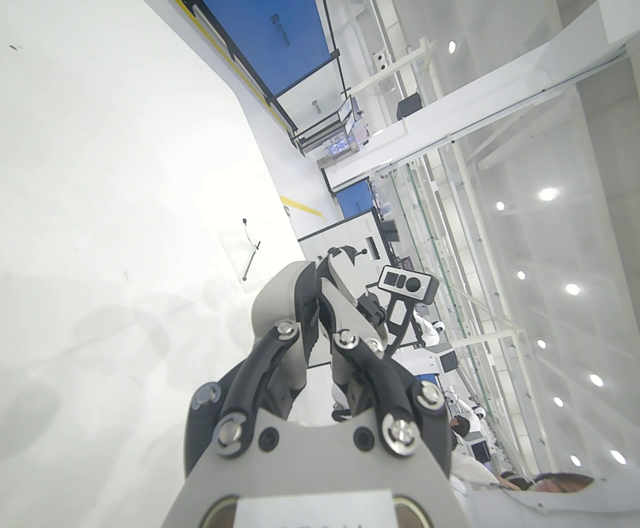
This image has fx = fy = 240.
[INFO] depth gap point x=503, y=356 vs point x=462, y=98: 1.6 m
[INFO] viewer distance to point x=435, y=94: 3.8 m
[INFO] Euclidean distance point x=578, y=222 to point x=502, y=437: 4.1 m
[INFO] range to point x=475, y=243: 4.2 m
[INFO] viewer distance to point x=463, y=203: 4.1 m
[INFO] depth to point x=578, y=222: 2.5 m
